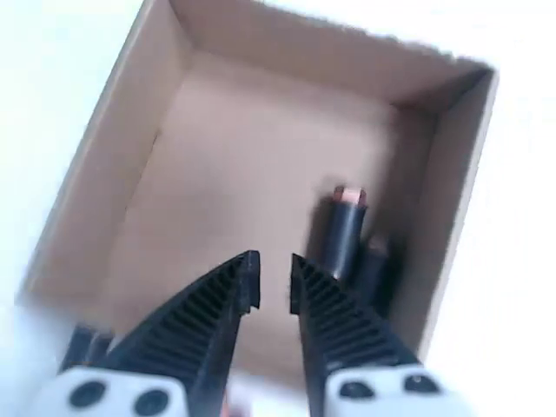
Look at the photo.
| estimated depth of the box at <216, 173> | 21 centimeters |
| distant one of the surface at <451, 220>, the surface at <345, 89> | the surface at <345, 89> |
| the black sleeve at <347, 228> depth value | 19 centimeters |
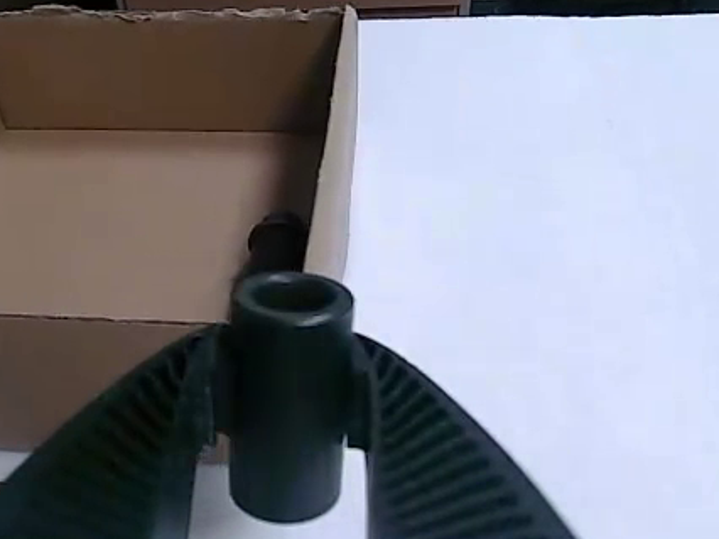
| estimated depth of the upright sleeve at <289, 323> | 11 centimeters |
| distant one of the surface at <490, 200>, the surface at <453, 330> | the surface at <490, 200> |
| the surface at <194, 125> depth value | 27 centimeters |
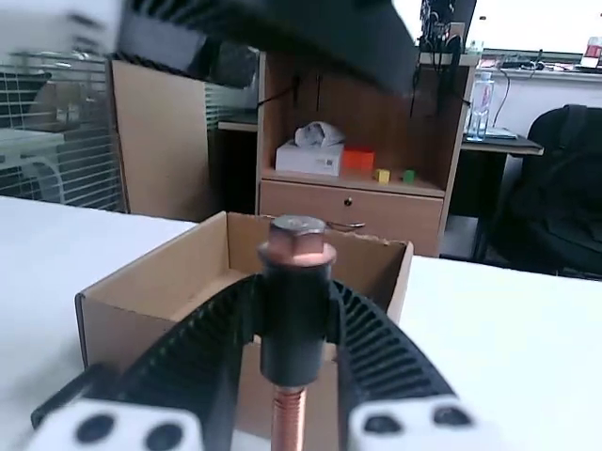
| estimated depth of the surface at <148, 111> | 89 centimeters |
| distant one of the surface at <581, 328>, the copper bolt at <296, 240> | the surface at <581, 328> |
| the black sleeve at <296, 324> depth value | 12 centimeters |
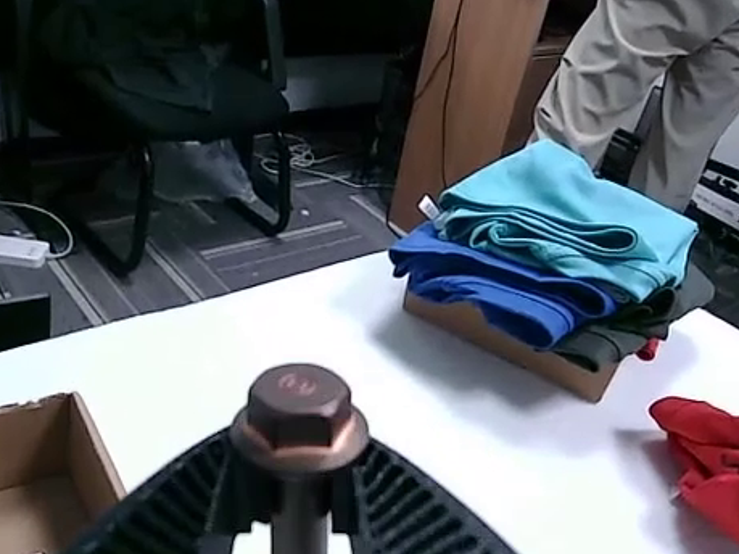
| estimated depth of the copper-coloured bolt at <297, 408> | 11 centimeters |
| distant one of the surface at <68, 363>, the surface at <152, 66> | the surface at <152, 66> |
| the surface at <105, 301> depth value | 126 centimeters |
